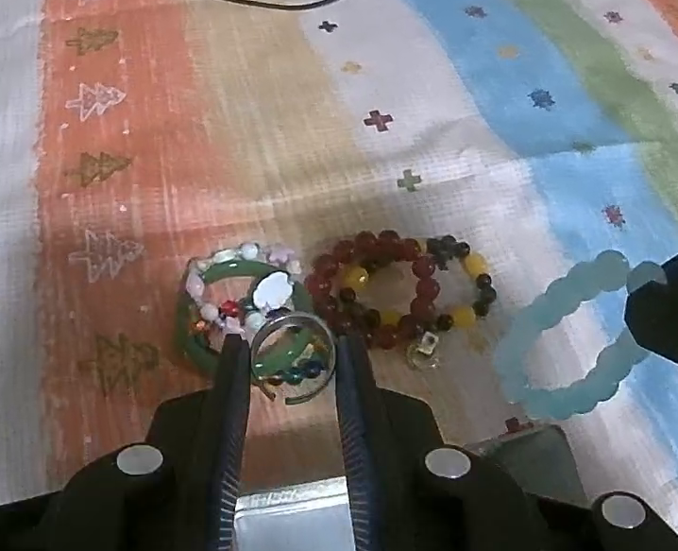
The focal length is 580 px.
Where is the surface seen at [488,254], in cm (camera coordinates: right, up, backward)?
(9.3, 1.2, -35.2)

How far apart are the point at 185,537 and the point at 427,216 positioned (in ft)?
1.004

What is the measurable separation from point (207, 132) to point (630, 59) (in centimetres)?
41.5

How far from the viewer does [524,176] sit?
383 mm

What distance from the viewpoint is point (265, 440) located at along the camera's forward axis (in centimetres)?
27.7

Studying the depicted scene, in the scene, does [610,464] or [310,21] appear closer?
[610,464]

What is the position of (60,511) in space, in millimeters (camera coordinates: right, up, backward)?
(-37, -33, -68)

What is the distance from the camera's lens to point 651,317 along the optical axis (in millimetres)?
133

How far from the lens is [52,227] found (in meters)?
0.312

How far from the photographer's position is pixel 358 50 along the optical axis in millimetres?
433

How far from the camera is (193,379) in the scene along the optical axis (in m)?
0.285

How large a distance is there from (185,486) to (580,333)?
30.2 cm

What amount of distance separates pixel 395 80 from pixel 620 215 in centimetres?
19.6

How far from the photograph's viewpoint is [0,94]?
14.10 inches

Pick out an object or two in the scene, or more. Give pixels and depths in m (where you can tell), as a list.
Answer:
- green bangle [194, 339]
- striped cloth [112, 119]: 0.364 m

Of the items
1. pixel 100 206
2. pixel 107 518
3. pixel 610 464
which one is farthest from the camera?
pixel 100 206

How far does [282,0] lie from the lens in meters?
0.454

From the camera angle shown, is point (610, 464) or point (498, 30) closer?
point (610, 464)
